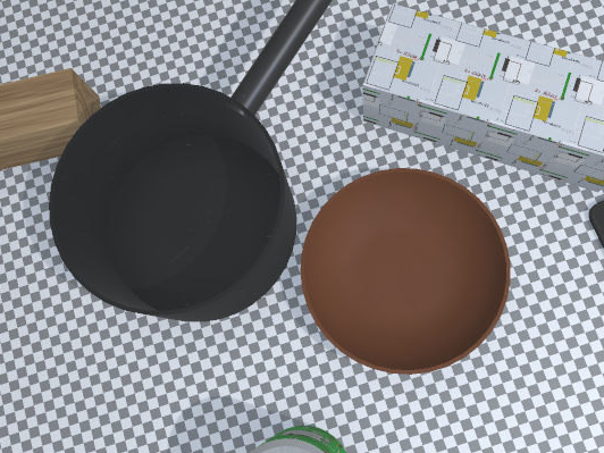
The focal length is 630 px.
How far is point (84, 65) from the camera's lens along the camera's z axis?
58.9cm

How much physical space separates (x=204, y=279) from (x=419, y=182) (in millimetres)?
193

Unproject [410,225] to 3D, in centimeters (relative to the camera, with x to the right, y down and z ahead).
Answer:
(8.9, -0.1, 51.9)

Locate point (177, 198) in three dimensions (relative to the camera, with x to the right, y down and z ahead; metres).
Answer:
(-0.106, -0.024, 0.546)

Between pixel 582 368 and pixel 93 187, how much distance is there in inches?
16.22

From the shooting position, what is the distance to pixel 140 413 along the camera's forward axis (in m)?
0.51

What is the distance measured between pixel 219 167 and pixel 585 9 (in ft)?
1.14

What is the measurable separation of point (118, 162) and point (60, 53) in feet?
0.46

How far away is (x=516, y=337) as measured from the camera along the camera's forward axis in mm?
494

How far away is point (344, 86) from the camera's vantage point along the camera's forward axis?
557 millimetres

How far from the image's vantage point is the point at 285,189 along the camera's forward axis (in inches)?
17.62

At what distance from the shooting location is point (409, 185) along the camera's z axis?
1.661ft

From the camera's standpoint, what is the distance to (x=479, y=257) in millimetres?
495

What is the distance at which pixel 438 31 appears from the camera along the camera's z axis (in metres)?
0.48

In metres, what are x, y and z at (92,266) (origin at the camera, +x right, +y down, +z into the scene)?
(-0.160, 0.030, 0.488)

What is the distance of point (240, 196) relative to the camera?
0.54 m
